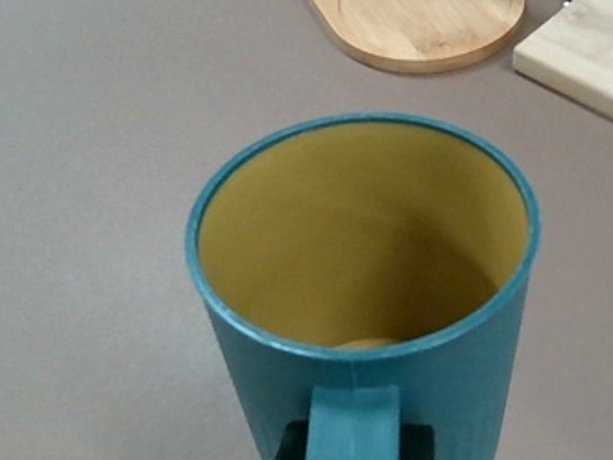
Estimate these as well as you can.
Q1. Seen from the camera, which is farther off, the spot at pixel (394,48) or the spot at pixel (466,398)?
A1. The spot at pixel (394,48).

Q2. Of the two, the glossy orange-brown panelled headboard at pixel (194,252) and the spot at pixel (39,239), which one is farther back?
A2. I can't answer that: there isn't a glossy orange-brown panelled headboard in the photo.

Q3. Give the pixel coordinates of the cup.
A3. (360,254)

